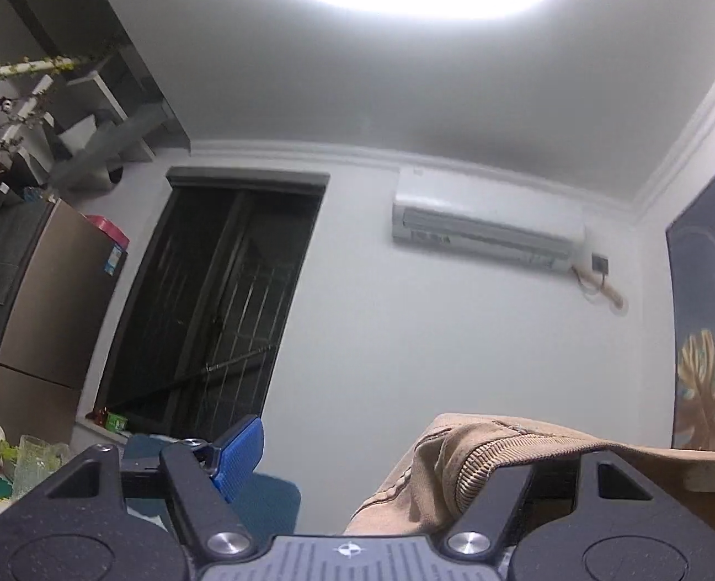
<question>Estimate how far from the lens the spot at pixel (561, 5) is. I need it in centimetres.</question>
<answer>92 centimeters</answer>
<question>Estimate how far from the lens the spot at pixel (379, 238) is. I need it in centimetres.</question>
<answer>178 centimeters</answer>
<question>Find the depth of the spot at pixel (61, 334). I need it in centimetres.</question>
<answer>151 centimeters</answer>
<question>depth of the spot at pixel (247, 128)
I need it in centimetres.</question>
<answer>188 centimeters</answer>
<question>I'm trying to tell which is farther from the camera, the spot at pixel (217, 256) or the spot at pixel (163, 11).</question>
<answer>the spot at pixel (217, 256)</answer>
